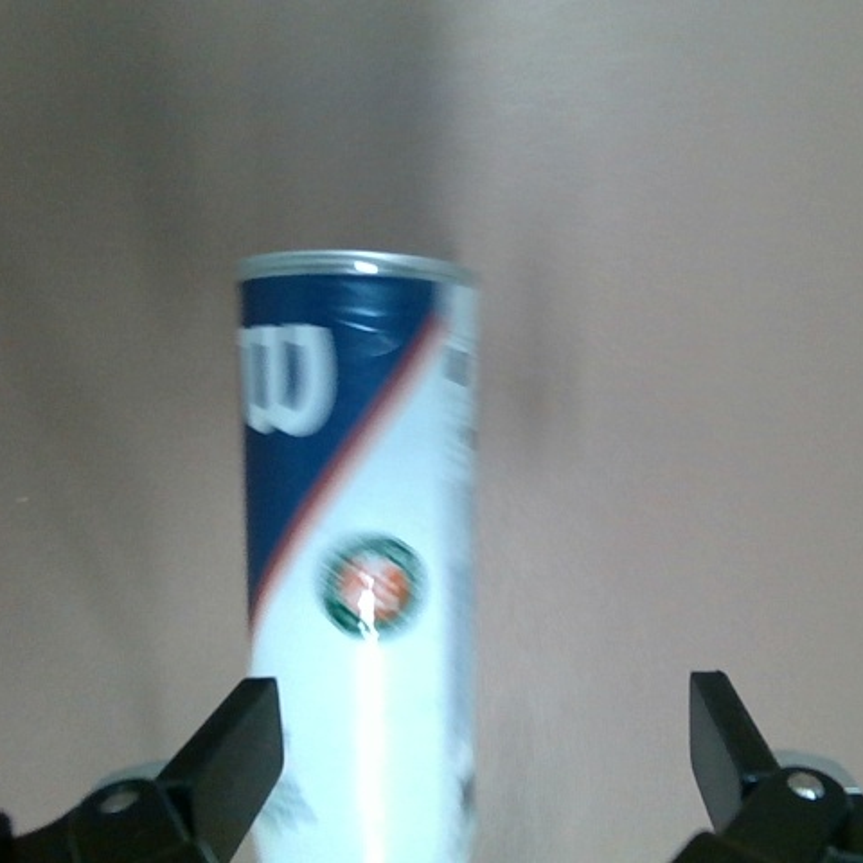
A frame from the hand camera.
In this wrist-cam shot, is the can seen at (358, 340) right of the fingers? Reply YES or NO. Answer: NO
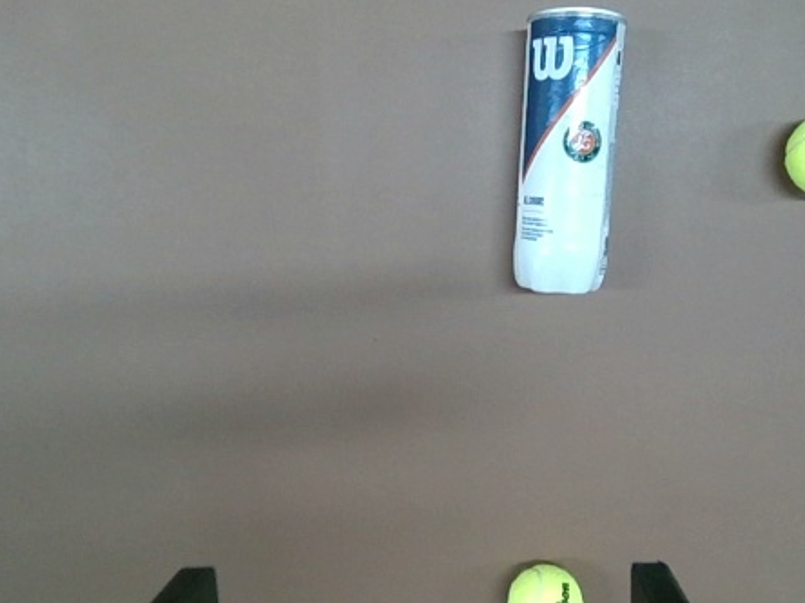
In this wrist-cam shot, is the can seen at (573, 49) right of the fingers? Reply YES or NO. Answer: YES
